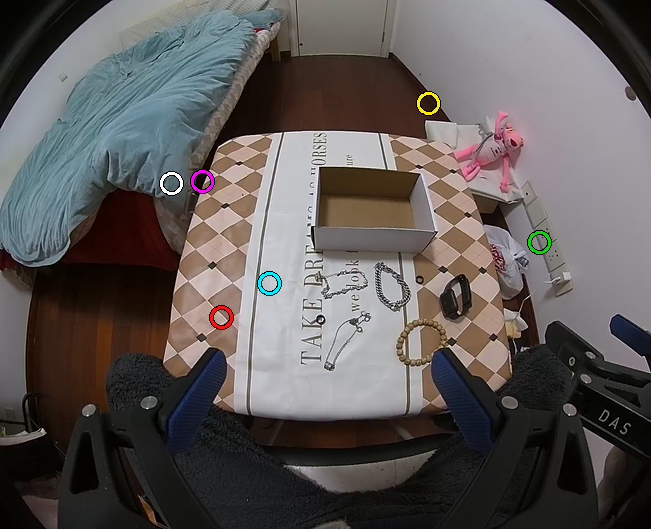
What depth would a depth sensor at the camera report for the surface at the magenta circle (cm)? About 59 centimetres.
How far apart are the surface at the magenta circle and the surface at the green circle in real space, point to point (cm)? About 115 centimetres.
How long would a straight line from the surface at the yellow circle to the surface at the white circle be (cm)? About 170 centimetres.
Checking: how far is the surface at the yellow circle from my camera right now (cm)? About 132 centimetres.
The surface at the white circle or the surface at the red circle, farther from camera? The surface at the white circle.
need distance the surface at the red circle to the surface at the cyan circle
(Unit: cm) About 9 centimetres.
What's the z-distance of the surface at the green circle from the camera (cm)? About 67 centimetres.
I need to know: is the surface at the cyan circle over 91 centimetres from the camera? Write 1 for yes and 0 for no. 0
